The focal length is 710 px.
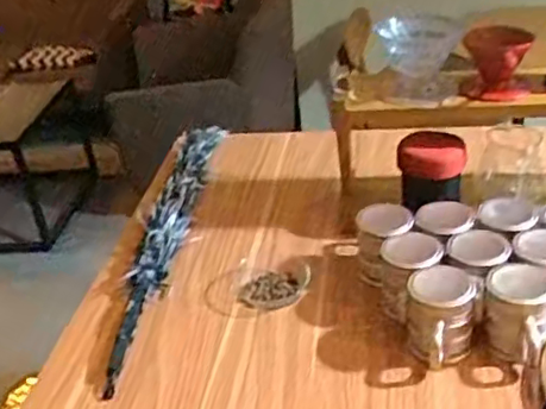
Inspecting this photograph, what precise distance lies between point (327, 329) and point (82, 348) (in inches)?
12.30

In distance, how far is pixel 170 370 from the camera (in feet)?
2.75

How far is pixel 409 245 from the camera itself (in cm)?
83.8

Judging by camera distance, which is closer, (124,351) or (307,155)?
(124,351)

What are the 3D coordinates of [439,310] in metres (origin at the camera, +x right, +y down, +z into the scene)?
(0.179, 0.115, 0.765)

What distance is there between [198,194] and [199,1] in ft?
6.02

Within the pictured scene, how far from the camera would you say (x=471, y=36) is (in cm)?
83.9

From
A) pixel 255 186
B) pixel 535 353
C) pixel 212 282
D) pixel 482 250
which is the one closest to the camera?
pixel 535 353

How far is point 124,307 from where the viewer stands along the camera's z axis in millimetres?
929

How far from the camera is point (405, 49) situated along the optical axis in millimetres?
888

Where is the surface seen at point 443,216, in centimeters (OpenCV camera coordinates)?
(21.0, 1.5, 87.7)

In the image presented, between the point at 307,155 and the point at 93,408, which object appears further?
the point at 307,155

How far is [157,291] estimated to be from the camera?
0.95 meters

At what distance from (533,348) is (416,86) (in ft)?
1.23

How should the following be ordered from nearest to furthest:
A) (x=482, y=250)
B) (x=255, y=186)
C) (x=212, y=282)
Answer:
1. (x=482, y=250)
2. (x=212, y=282)
3. (x=255, y=186)

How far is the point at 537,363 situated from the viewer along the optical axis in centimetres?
75.2

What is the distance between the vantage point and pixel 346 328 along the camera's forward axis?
0.85 metres

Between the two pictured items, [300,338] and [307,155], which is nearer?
[300,338]

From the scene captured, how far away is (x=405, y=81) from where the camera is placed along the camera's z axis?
92.4 cm

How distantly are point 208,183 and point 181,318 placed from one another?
300mm

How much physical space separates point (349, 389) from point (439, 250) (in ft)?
0.63

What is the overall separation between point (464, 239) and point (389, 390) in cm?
20.2

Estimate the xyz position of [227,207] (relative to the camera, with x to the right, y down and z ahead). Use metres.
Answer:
(-0.073, 0.005, 1.151)
